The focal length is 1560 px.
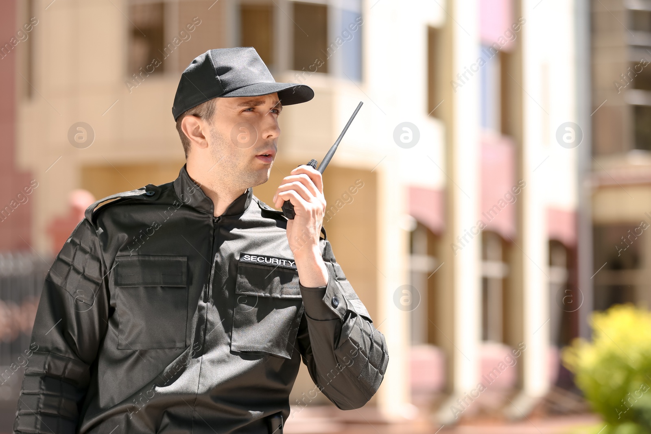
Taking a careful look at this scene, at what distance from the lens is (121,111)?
76.6 feet

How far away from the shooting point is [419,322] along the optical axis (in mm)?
28109

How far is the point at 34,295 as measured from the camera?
20641 millimetres

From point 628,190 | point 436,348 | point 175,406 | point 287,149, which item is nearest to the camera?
point 175,406

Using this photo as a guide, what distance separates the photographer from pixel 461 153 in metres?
28.8

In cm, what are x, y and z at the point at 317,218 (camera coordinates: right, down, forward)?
(-3, 0, 470)

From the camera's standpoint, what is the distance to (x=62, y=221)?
11133 mm

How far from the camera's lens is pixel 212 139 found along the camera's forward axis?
5.15 meters

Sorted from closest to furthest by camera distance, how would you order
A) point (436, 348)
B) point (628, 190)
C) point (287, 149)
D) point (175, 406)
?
point (175, 406)
point (287, 149)
point (436, 348)
point (628, 190)

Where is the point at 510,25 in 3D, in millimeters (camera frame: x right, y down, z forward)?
(3886, -4019, 32687)

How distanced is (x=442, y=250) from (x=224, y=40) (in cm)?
700

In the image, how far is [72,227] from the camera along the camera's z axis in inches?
422

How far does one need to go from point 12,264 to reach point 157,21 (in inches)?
196

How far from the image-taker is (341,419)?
23.7 metres

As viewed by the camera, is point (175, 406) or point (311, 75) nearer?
point (175, 406)

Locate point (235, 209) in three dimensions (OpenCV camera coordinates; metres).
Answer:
(-0.30, -0.03, 5.20)

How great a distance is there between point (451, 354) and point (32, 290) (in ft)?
32.9

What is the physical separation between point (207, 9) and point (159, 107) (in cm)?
170

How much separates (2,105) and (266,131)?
21.2m

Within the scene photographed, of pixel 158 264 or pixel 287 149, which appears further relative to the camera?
pixel 287 149

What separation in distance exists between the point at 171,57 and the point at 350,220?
4.07 metres

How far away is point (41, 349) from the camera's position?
4.65 m

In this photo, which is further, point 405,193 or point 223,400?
point 405,193
